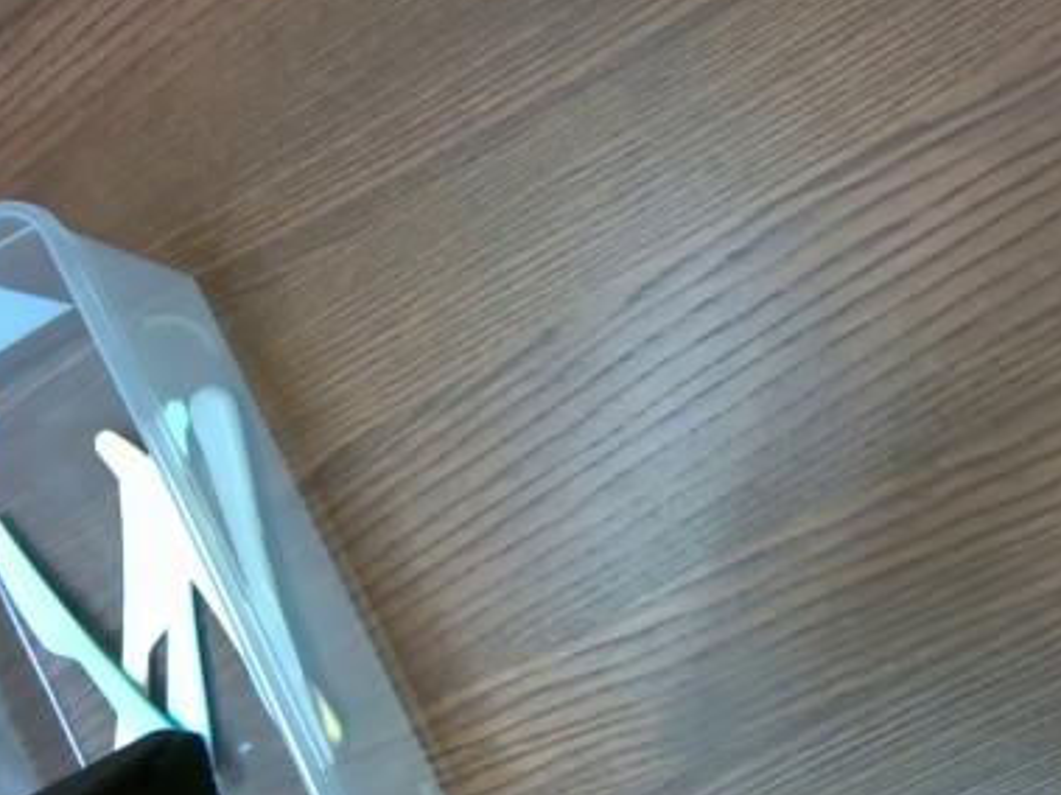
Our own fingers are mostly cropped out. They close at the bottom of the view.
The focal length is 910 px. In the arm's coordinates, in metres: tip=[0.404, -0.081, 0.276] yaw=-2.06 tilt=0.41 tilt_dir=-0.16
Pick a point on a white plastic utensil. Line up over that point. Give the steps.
White plastic utensil: at (60, 634)
Spot straight below the gripper: (732, 496)
Error right in the image ≈ -0.311 m
Error up in the image ≈ -0.073 m
Image right, in the arm's axes = (cos(yaw), sin(yaw)) = (cos(-2.06), sin(-2.06)) = (-0.470, -0.883)
Image up, in the arm's axes = (-sin(yaw), cos(yaw)) = (0.883, -0.470)
Move = error right · image right + error up · image up = -0.311 · (-0.470, -0.883) + (-0.073) · (0.883, -0.470) = (0.082, 0.309) m
Goal = tip + move = (0.404, -0.081) + (0.082, 0.309) = (0.486, 0.228) m
Distance to move = √(0.082² + 0.309²) = 0.320 m
Already lined up (within 0.02 m)? 0.320 ≥ 0.02, so no
